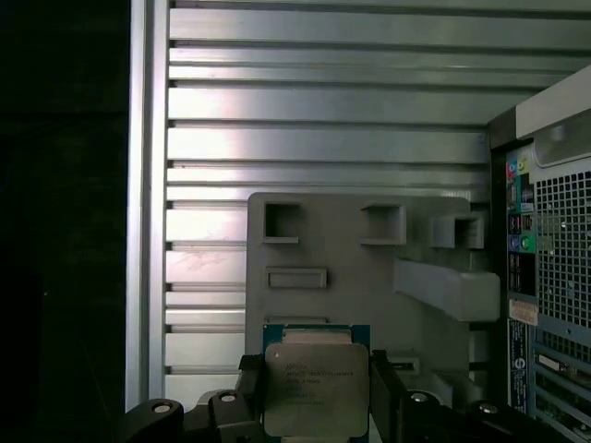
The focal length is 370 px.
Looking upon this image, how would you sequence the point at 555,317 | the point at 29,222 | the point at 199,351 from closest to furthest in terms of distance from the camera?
the point at 555,317 < the point at 199,351 < the point at 29,222

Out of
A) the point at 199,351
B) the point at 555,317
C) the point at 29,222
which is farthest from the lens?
the point at 29,222

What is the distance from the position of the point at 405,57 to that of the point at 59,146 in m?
1.19

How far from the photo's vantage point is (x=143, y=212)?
353 mm

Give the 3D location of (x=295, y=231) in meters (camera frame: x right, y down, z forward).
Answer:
(0.002, 0.006, 0.352)

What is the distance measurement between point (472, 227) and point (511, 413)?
248 millimetres

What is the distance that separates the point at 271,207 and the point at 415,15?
24.4 centimetres

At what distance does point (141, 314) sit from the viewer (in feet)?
1.15

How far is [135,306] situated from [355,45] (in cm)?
33.6

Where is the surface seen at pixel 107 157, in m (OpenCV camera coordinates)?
(-0.602, -0.220, 1.178)

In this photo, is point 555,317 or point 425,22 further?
point 425,22

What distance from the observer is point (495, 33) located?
0.37 metres

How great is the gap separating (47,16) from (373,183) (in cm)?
135.2

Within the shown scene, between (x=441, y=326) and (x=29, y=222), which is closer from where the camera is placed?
(x=441, y=326)

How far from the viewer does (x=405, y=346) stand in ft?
1.16

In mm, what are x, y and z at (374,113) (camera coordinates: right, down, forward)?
(80, -112, 364)

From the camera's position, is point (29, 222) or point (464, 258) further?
point (29, 222)

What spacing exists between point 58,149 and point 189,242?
1080 mm

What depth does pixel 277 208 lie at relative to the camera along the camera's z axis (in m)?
0.35

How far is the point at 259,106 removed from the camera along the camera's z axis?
36.1 centimetres

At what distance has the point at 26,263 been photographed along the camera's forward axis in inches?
46.04

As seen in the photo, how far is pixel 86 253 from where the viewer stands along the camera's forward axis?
1178 mm

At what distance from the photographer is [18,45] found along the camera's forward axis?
1169 millimetres
